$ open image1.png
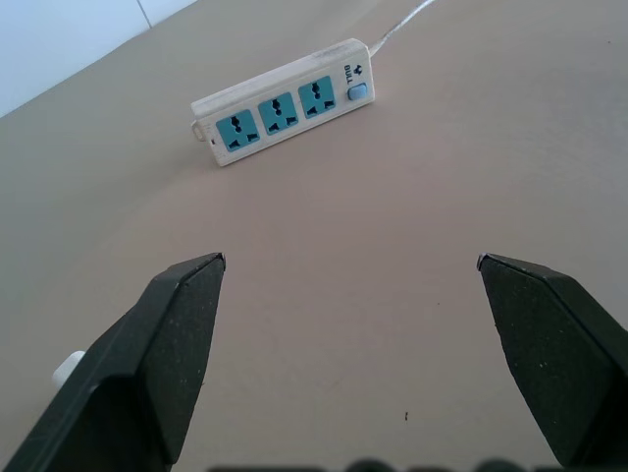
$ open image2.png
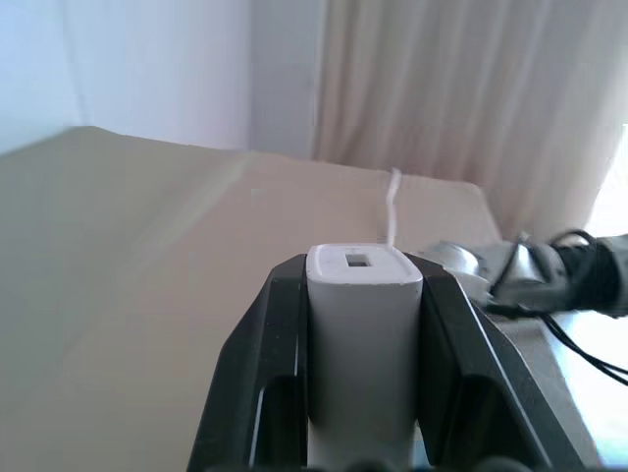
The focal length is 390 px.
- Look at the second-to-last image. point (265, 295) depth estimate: 26.9 centimetres
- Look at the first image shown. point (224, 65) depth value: 52.1 centimetres
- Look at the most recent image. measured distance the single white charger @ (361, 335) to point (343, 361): 0.6 centimetres
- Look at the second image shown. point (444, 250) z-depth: 30.9 centimetres
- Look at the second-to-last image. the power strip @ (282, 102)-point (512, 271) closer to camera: Point (512, 271)
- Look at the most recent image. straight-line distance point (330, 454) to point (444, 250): 25.7 centimetres
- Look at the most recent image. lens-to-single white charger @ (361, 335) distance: 7.0 centimetres
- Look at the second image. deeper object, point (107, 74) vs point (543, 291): Point (107, 74)
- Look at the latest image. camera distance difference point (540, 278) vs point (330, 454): 22.2 centimetres
